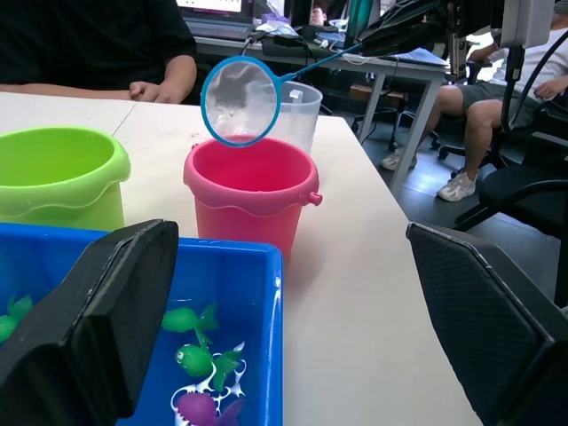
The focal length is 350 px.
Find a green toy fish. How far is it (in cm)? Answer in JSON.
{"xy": [196, 359], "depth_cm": 19.8}
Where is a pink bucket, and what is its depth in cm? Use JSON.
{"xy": [267, 179], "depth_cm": 33.1}
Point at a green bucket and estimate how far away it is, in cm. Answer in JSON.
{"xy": [59, 194], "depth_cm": 22.8}
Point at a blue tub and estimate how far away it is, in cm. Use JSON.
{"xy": [237, 275], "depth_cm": 21.5}
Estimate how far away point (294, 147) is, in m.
0.308
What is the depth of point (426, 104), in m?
1.329
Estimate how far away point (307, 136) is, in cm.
38.4
